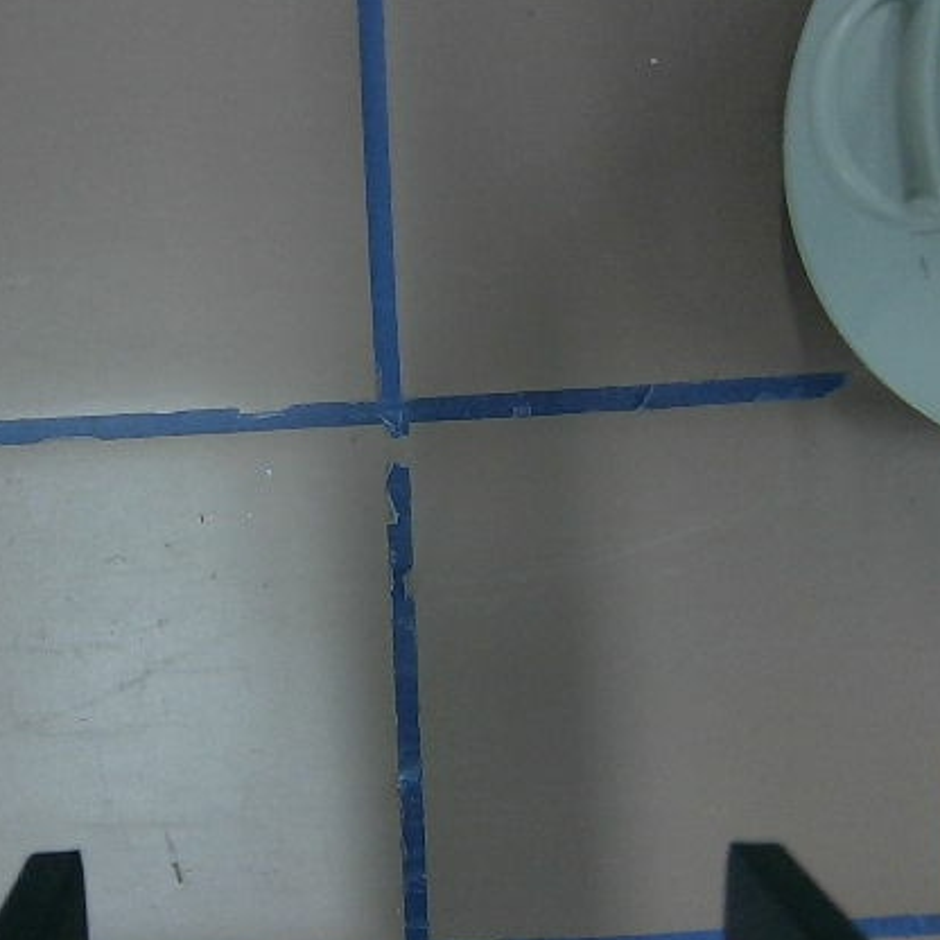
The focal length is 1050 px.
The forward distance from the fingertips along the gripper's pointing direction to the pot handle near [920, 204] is 18.3 cm.
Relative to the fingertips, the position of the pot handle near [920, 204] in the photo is higher.
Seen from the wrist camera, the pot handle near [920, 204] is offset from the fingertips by 17.9 cm right.
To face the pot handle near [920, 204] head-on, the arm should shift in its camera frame up.
